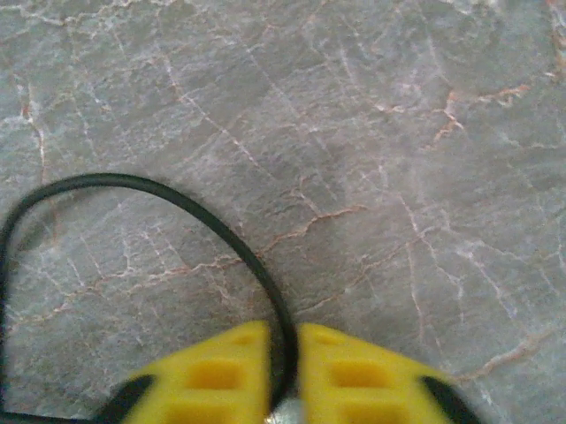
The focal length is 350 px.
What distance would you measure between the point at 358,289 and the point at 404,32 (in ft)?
0.222

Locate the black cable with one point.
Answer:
(114, 179)

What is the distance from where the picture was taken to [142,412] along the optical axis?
54mm

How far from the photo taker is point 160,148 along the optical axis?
3.53 inches

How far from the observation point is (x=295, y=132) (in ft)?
0.293

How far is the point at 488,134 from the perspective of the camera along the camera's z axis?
89 millimetres

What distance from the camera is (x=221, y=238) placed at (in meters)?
0.091

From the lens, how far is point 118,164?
0.090m

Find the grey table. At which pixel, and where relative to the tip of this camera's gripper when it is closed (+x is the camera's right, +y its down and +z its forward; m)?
(397, 132), offset (0.028, -0.055, -0.004)

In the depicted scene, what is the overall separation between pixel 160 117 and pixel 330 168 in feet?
0.151

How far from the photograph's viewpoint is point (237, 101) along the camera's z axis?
3.50 inches

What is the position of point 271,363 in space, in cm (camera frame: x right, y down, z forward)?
(-0.4, 4.2, 9.3)

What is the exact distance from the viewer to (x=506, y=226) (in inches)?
3.58

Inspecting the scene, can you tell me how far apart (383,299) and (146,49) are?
90 mm

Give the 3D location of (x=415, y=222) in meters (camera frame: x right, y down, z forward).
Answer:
(0.034, 0.003, 0.091)
